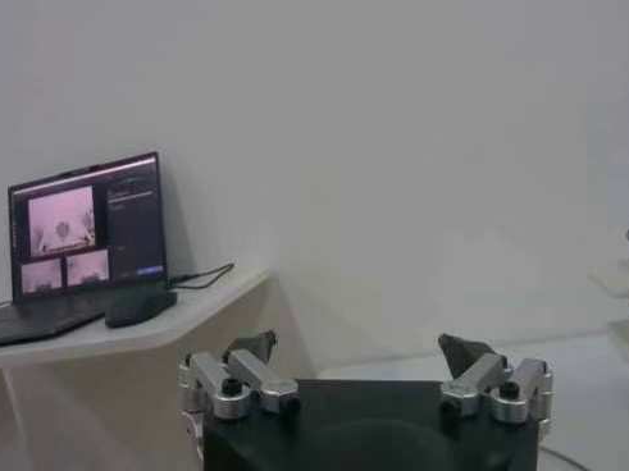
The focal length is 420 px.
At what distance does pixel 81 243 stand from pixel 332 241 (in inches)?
19.64

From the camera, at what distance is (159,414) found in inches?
35.98

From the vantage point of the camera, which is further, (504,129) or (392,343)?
(392,343)

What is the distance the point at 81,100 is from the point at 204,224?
1.189ft

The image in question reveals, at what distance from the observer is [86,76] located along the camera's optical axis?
87.2cm

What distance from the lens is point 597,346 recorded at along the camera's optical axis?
62.8cm

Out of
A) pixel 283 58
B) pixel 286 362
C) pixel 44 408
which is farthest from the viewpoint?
pixel 44 408

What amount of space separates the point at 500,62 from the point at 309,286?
1.667 ft

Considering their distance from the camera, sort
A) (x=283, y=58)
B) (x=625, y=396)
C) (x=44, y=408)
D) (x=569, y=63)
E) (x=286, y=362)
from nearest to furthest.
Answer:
1. (x=625, y=396)
2. (x=569, y=63)
3. (x=283, y=58)
4. (x=286, y=362)
5. (x=44, y=408)

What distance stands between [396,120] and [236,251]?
0.386m

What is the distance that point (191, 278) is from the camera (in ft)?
2.705

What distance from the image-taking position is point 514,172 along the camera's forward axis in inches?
26.88

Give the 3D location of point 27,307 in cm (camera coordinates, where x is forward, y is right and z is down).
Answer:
(78.9, -51.6, 13.0)

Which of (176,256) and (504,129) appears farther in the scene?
(176,256)

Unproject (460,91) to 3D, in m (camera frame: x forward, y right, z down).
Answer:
(0.691, 0.245, -0.241)

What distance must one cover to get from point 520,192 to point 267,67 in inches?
19.63

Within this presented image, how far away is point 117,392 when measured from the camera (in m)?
0.934

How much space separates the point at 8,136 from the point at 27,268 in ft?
0.946

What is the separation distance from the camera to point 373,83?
727mm

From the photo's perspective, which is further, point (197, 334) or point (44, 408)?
point (44, 408)

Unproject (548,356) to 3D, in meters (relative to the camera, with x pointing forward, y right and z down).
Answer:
(0.639, 0.371, 0.191)

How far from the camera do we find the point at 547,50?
650 mm

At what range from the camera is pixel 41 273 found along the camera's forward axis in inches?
34.73
